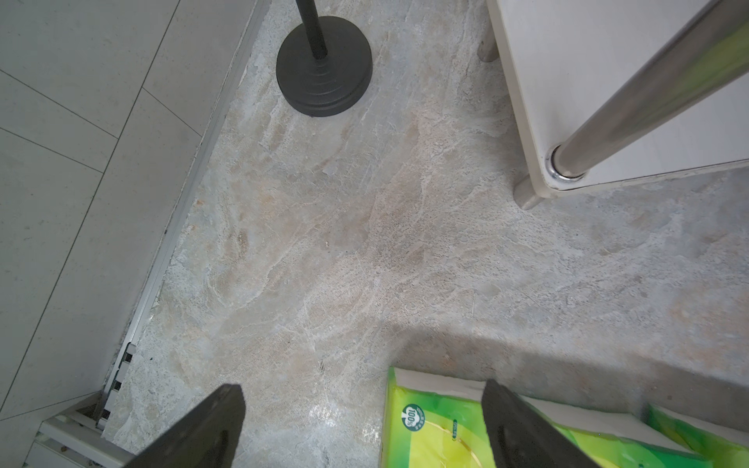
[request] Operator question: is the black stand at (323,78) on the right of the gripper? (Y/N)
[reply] N
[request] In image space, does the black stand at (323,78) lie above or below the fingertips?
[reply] In the shot, the black stand at (323,78) is above the fingertips.
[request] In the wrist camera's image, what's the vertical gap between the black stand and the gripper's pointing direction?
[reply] In the end effector frame, the vertical misalignment between the approach axis and the black stand is 4.3 inches up.
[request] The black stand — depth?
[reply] The black stand sits 11.2 inches from the camera.
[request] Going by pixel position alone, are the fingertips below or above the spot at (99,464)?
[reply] The fingertips appear above the spot at (99,464) in the picture.
